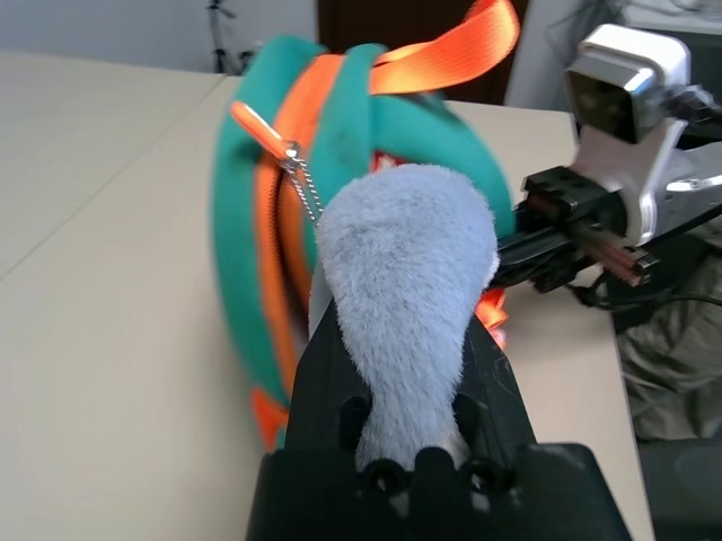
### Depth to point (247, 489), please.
about 0.306 m

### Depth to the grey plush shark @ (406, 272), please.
about 0.100 m

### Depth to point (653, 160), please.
about 0.246 m

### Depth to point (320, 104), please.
about 0.213 m

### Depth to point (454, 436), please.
about 0.082 m

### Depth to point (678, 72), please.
about 0.215 m

